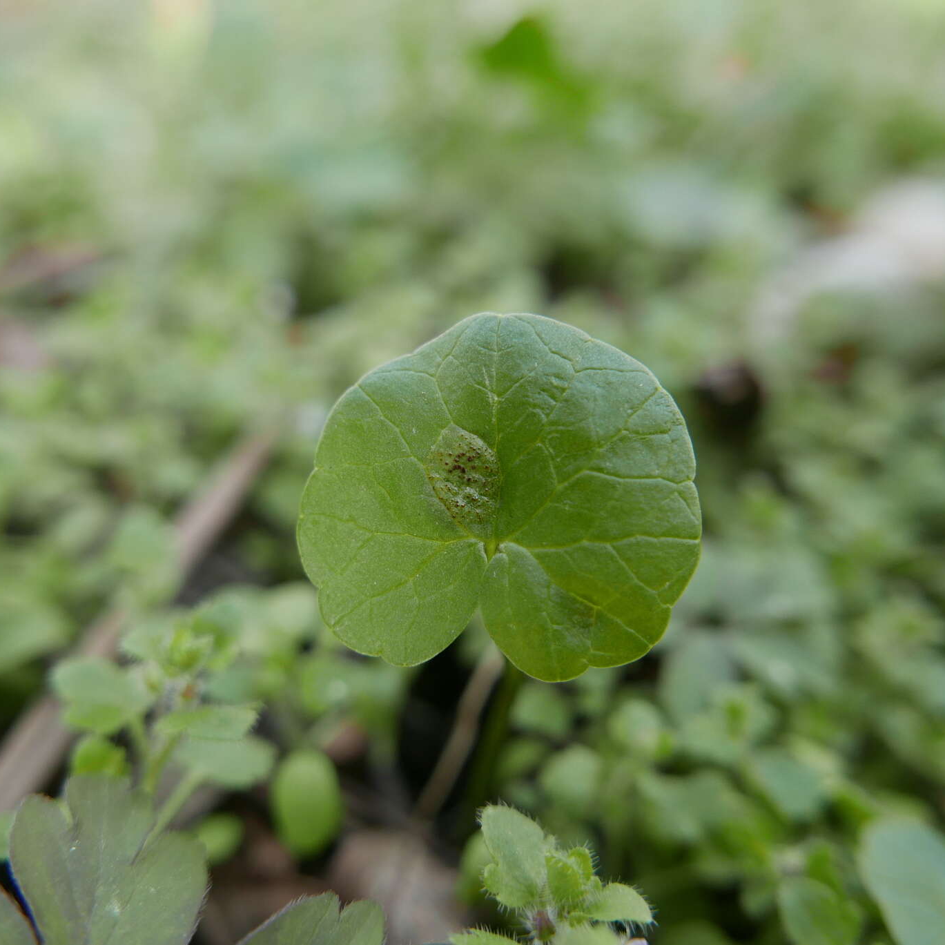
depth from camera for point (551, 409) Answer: approximately 0.066 meters
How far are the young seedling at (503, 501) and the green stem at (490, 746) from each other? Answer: approximately 0.030 meters
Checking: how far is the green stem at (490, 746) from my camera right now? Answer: approximately 0.084 meters
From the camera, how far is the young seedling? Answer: approximately 0.067 meters
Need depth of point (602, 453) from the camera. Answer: approximately 0.065 meters
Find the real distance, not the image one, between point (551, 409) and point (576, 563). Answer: approximately 0.012 meters
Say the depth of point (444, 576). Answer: approximately 0.067 meters
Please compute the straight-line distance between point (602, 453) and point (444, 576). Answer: approximately 0.015 meters
